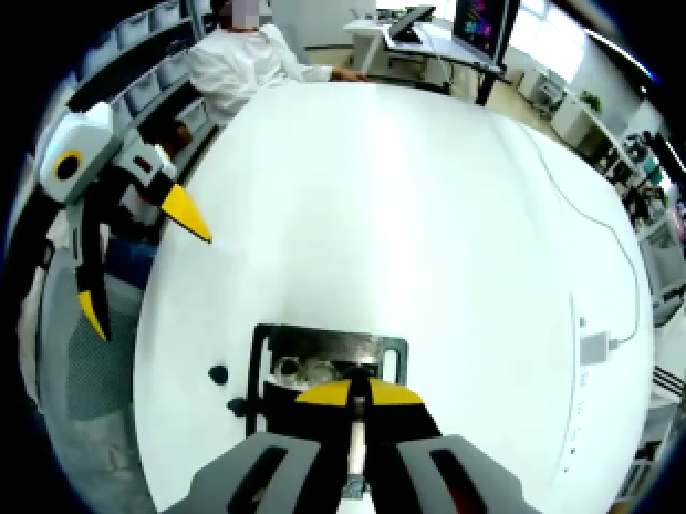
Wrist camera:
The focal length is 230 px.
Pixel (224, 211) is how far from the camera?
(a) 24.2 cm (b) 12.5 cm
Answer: a
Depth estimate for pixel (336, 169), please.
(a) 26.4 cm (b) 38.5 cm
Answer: a
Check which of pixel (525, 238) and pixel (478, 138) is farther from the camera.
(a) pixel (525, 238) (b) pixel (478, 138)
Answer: b
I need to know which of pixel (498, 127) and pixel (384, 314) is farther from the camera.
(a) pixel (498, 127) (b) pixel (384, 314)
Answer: a
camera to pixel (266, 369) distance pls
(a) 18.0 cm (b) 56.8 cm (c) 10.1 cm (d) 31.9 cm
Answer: a
